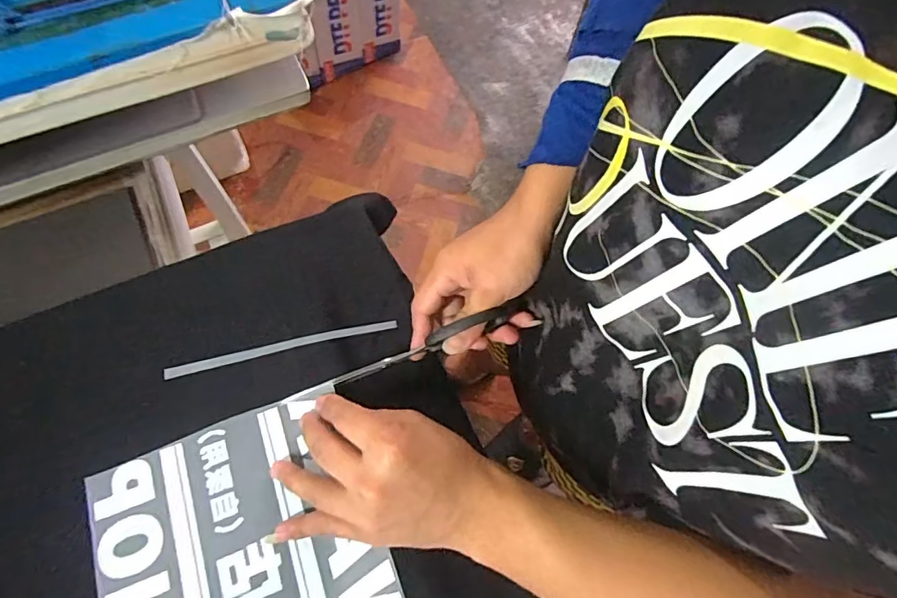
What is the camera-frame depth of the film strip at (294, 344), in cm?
39.8
